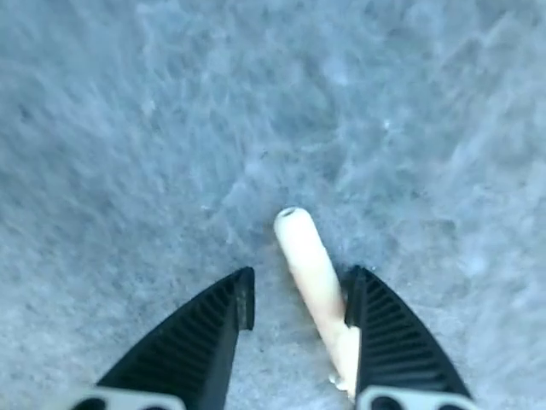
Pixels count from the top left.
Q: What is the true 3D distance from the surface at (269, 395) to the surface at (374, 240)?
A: 7.5 cm
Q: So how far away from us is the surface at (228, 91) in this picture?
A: 10.1 cm
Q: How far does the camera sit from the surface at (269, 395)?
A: 14.5 cm
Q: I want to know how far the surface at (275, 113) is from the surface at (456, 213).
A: 6.0 cm
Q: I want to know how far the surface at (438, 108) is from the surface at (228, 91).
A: 5.5 cm
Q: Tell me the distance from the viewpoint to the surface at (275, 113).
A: 10.3 cm
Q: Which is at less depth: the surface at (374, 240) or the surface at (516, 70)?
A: The surface at (516, 70)
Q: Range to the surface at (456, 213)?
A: 11.2 cm
